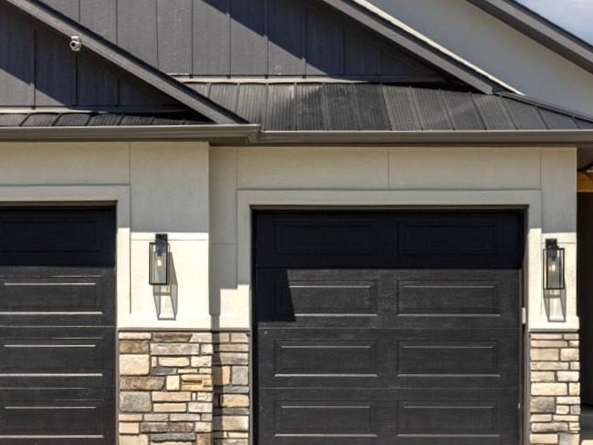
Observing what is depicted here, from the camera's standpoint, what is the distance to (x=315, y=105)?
457 inches

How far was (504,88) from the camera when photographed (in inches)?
486

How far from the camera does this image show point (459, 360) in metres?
11.3

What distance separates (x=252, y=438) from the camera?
11.2m

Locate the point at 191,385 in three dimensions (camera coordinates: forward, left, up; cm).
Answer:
(1091, 104, -162)

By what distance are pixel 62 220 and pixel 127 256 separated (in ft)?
2.58

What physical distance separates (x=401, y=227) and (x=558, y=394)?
91.1 inches

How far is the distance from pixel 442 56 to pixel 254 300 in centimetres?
342

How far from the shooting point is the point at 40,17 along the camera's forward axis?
10.7m

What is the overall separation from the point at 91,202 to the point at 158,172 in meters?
0.74

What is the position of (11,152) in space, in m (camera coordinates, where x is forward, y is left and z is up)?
(11.04, 2.83, 0.69)

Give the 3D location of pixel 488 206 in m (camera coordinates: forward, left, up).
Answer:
(11.37, -1.95, 0.16)

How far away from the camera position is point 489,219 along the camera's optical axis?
11.5 metres

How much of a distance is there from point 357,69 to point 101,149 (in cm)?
305

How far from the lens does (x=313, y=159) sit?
11.3 m

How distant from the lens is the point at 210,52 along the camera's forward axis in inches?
482

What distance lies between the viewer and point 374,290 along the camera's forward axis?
11339 mm

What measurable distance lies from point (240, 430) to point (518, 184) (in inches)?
148
